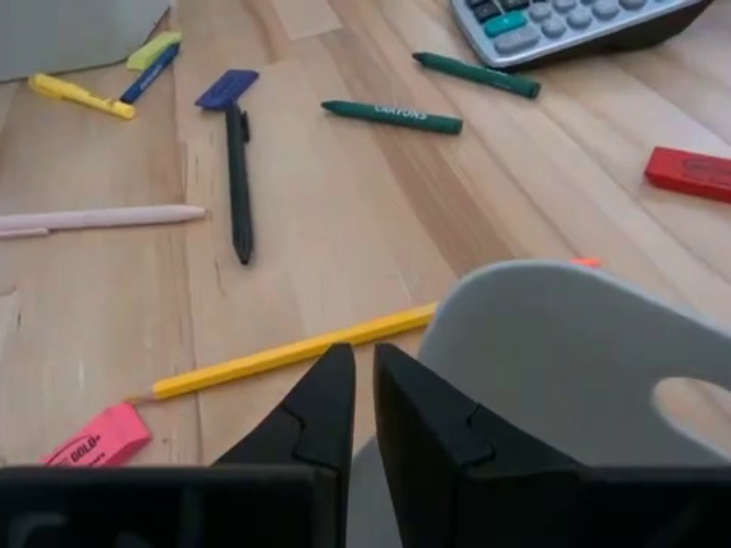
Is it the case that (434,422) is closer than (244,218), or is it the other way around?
(434,422)

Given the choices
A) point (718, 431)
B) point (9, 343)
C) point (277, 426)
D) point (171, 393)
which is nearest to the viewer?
point (277, 426)

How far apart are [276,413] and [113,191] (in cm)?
26.2

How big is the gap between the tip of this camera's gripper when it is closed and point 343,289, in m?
0.104

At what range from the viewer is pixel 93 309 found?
8.80 inches

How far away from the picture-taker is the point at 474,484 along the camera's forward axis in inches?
2.34

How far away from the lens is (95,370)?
0.201 meters

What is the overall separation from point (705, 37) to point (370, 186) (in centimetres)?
21.6

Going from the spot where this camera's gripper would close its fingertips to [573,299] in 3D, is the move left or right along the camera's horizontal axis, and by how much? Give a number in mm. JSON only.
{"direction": "right", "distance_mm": 41}

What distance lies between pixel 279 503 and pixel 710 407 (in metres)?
0.176

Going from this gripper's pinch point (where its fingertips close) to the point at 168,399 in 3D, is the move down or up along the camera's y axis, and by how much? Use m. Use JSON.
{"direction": "down", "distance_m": 0.030}

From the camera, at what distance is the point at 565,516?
43 millimetres

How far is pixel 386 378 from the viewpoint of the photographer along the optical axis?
95mm

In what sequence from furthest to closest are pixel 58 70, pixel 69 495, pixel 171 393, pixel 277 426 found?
pixel 58 70, pixel 171 393, pixel 277 426, pixel 69 495

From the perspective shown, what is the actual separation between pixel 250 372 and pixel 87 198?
0.173 metres

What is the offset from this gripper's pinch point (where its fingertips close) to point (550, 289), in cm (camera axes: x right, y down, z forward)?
(3.7, -1.6, -0.5)

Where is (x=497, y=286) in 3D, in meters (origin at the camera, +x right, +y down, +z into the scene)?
(0.027, 0.003, 0.106)

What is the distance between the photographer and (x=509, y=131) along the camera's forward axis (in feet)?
0.874

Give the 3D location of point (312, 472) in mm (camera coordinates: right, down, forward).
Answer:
(-4, 15, 36)

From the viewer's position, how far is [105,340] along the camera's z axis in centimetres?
21.1

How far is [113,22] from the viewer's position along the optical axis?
0.375 m

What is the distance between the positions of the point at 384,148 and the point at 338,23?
16.8 centimetres

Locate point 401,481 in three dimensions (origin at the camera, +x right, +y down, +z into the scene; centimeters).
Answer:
(0.6, 3.7, 8.8)

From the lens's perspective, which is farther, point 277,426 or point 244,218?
point 244,218

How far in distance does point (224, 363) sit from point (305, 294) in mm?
45

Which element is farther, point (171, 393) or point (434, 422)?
point (171, 393)

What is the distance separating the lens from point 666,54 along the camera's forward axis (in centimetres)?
29.3
